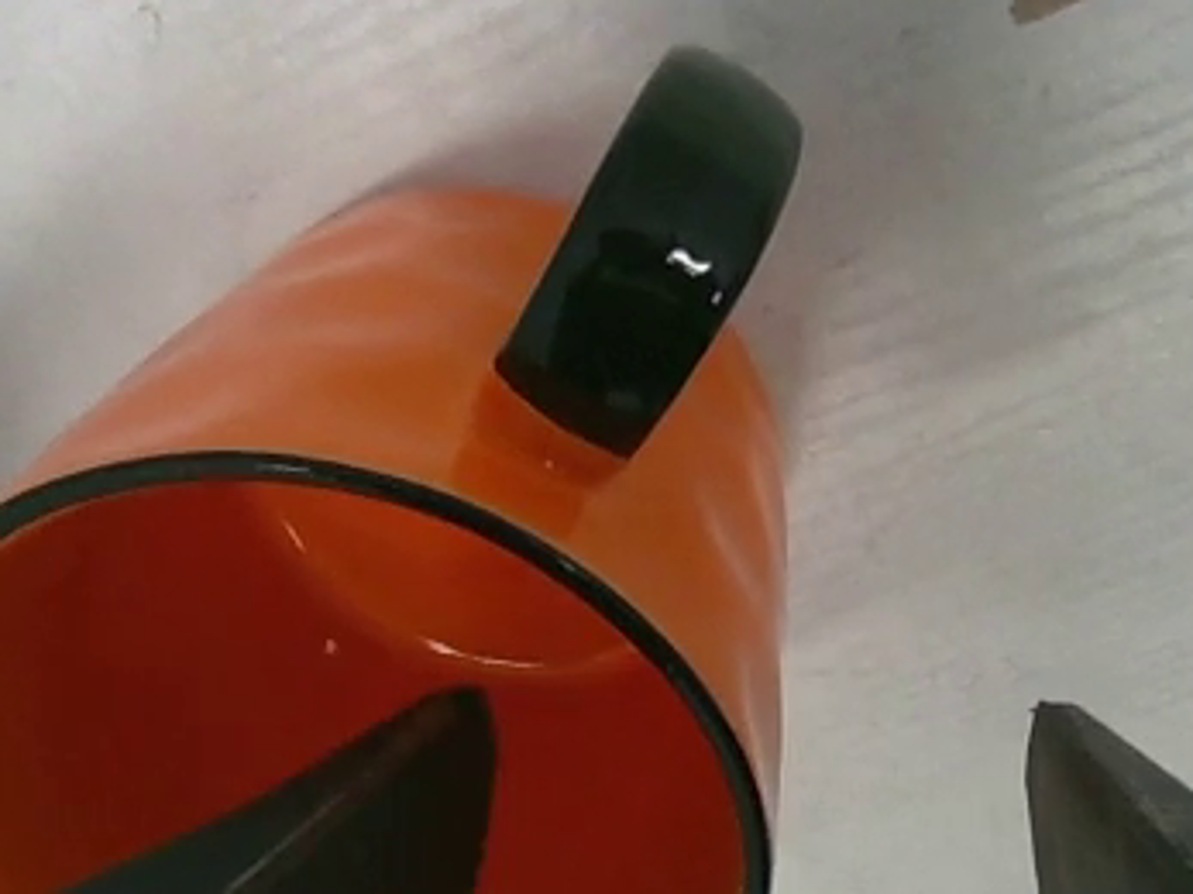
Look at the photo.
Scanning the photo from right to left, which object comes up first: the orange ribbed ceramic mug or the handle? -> The handle.
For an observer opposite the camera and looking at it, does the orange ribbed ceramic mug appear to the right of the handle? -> Yes.
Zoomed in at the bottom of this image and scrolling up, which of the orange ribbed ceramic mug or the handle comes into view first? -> The orange ribbed ceramic mug.
